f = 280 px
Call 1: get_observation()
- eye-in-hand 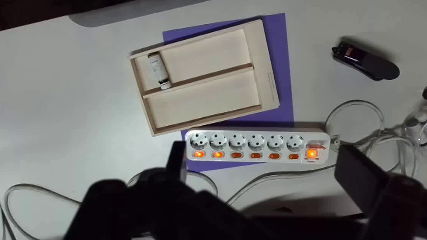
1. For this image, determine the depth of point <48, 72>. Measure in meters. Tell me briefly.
0.598 m.
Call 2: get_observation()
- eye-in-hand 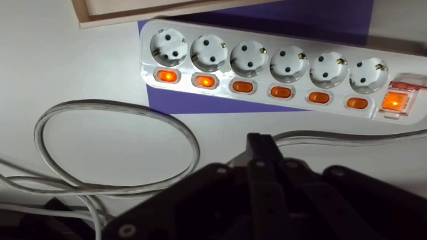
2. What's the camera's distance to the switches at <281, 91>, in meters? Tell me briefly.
Approximately 0.305 m.
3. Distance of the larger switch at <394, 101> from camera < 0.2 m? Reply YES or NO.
NO
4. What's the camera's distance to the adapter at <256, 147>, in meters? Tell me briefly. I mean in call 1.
0.620 m, roughly.
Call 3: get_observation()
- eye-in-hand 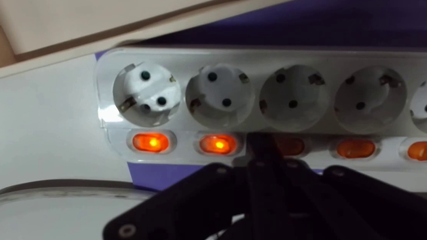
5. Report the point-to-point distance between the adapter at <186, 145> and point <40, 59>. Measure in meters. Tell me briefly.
Somewhere around 0.101 m.
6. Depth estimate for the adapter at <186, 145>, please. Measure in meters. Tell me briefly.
Estimated at 0.174 m.
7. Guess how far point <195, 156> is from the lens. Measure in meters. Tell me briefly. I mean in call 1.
Maybe 0.617 m.
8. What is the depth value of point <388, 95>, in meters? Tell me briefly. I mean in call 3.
Depth: 0.169 m.
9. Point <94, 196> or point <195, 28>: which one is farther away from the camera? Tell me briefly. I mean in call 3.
point <94, 196>
